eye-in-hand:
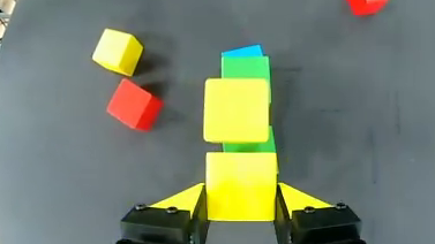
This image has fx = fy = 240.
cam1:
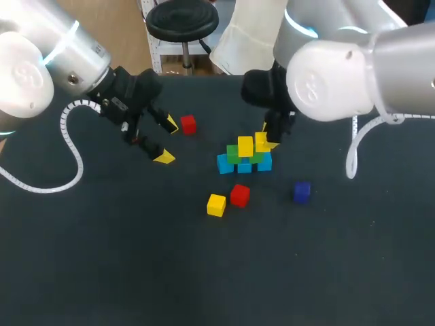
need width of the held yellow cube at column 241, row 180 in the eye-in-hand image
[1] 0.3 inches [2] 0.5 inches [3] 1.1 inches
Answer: 3
